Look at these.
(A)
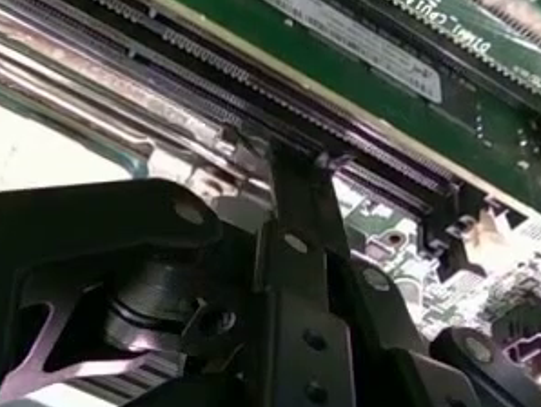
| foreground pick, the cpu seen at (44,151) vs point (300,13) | point (300,13) |
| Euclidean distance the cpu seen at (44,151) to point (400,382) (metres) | 0.10 |
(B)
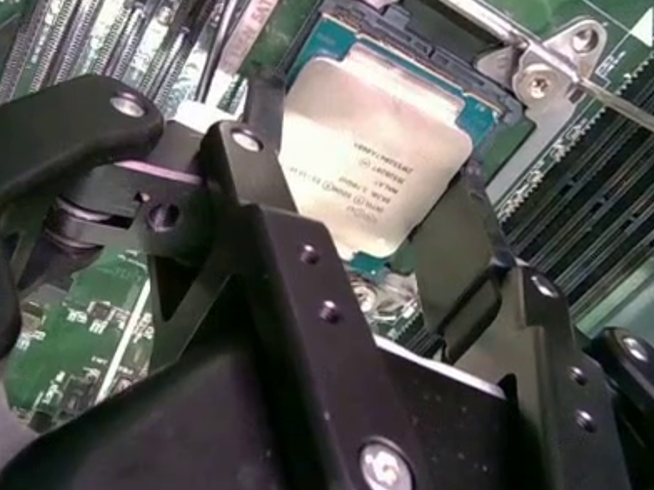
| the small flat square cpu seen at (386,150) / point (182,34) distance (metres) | 0.05 |
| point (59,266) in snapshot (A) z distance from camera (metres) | 0.09 |
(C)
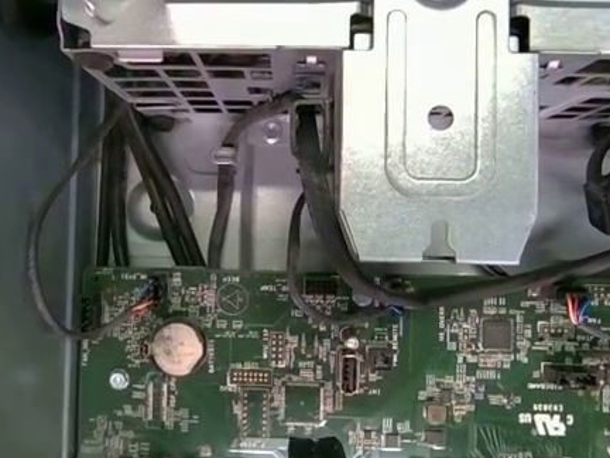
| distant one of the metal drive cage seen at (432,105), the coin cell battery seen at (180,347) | coin cell battery |
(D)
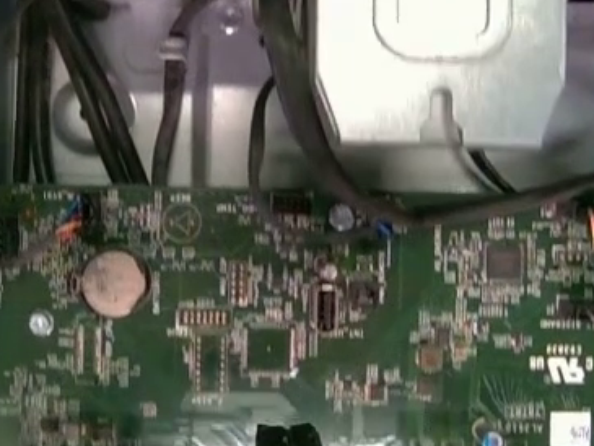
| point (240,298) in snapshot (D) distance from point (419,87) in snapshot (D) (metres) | 0.10 |
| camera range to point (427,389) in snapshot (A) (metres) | 0.09 |
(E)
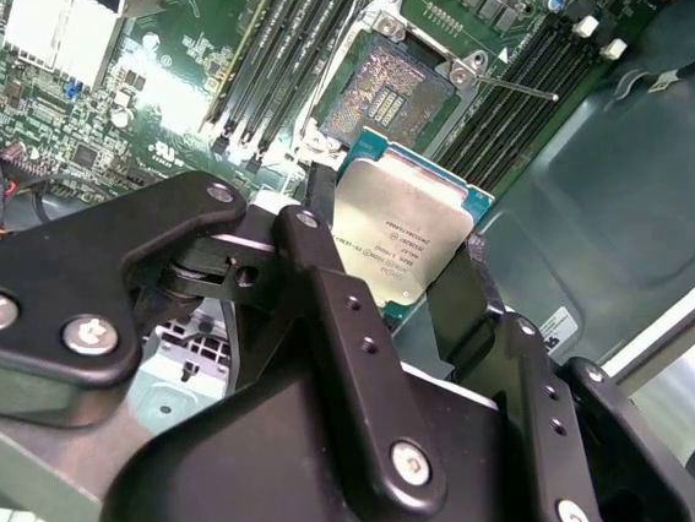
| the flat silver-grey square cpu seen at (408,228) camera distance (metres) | 0.14 |
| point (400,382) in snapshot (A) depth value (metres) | 0.10 |
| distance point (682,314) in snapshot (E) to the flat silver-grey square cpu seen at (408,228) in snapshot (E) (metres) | 0.10 |
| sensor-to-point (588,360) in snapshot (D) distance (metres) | 0.21 |
